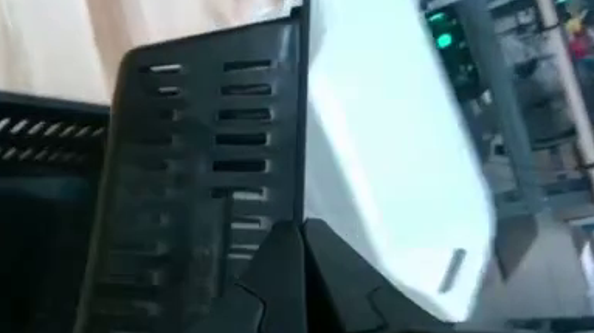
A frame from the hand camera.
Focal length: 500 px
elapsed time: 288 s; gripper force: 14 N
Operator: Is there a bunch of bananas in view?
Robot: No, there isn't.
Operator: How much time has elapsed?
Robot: The elapsed time is 288 s.
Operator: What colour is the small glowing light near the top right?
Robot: The small glowing light is green.
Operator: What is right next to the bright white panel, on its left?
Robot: A black slotted panel.
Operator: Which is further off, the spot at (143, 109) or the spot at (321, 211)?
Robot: spot at (321, 211)
